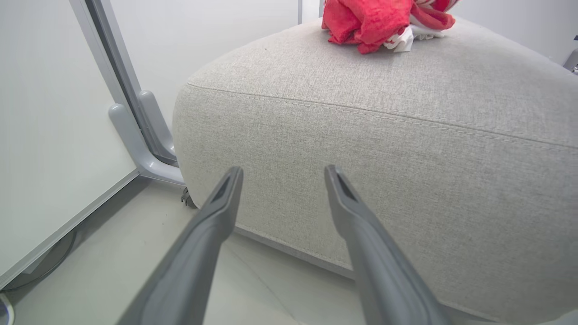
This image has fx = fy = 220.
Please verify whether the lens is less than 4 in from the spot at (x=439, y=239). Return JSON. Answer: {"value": false}
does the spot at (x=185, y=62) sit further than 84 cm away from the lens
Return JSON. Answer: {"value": false}
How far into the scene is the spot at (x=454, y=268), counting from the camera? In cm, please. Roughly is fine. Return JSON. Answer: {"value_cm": 22}
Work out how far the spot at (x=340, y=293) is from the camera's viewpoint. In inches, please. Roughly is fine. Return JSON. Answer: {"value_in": 15}
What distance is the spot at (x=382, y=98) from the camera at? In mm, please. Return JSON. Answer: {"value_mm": 207}
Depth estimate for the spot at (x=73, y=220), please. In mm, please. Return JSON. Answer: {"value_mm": 426}
